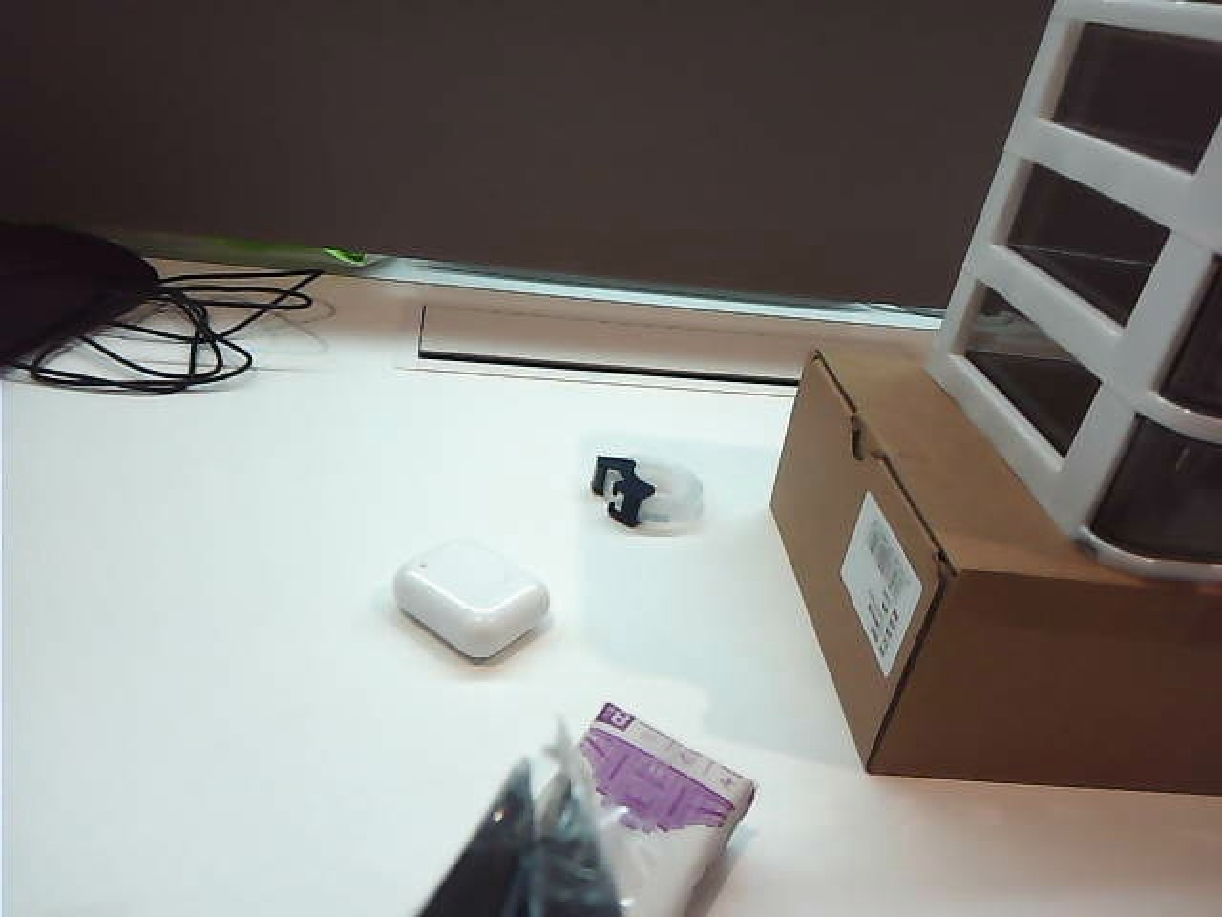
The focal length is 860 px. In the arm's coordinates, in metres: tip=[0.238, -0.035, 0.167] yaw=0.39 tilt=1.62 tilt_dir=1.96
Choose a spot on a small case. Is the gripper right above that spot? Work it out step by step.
Small case: pixel (472, 598)
Spot straight below the gripper: below the image
Error right in the image ≈ -0.034 m
Error up in the image ≈ 0.198 m
Image right, in the arm's axes = (cos(yaw), sin(yaw)) = (cos(0.39), sin(0.39)) = (0.925, 0.380)
Image up, in the arm's axes = (-sin(yaw), cos(yaw)) = (-0.380, 0.925)
Move = error right · image right + error up · image up = -0.034 · (0.925, 0.380) + 0.198 · (-0.380, 0.925) = (-0.107, 0.170) m
New position = tip + move = (0.238, -0.035) + (-0.107, 0.170) = (0.131, 0.135) m
Length of the move = √((-0.107)² + 0.170²) = 0.201 m
Lined up (within 0.02 m)? 0.201 ≥ 0.02, so no
